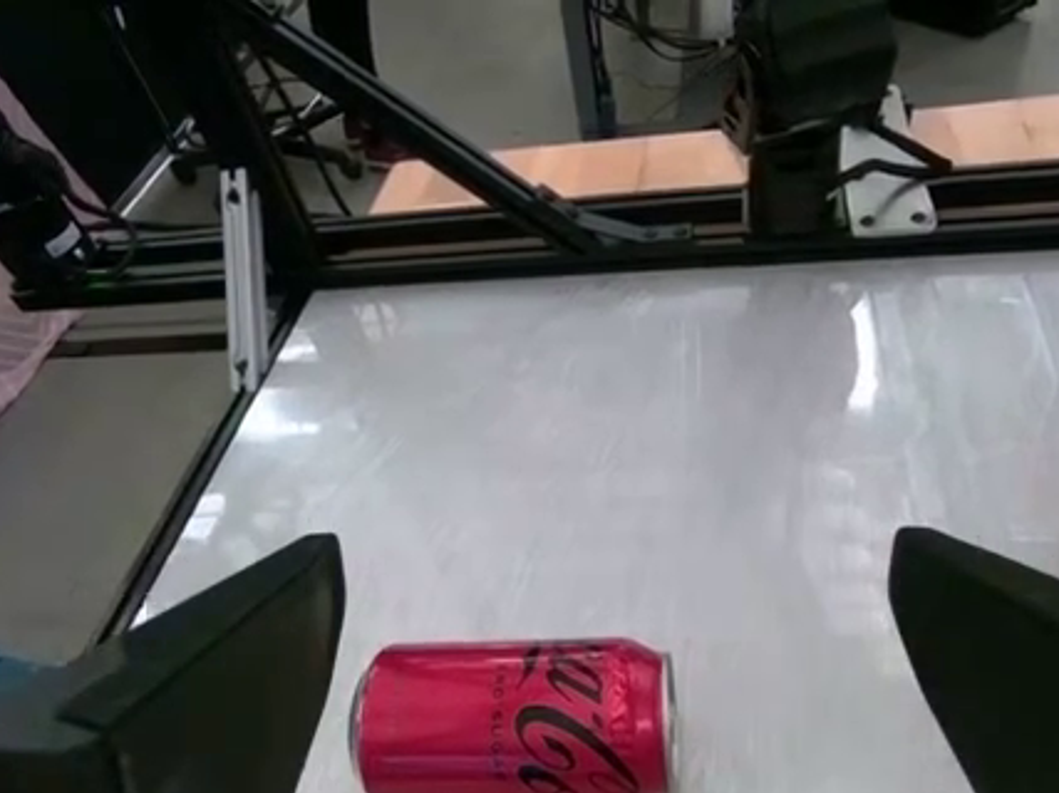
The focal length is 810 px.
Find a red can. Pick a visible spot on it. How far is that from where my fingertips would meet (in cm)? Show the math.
Where the fingertips would meet: at (616, 584), depth ~ 10.9 cm
Red can: at (512, 727), depth ~ 29.6 cm
Ahead = object depth - fingertip depth = 29.6 - 10.9 = 18.7 cm
Right of the fingertips ~ -2.0 cm
Down from the fingertips ~ 8.4 cm
Distance = sqrt(ahead**2 + right**2 + down**2) = sqrt(18.7**2 + (-2.0)**2 + 8.4**2) = 20.6 cm
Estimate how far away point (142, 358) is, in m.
2.151
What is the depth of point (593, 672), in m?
0.301
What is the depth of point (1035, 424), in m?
0.409
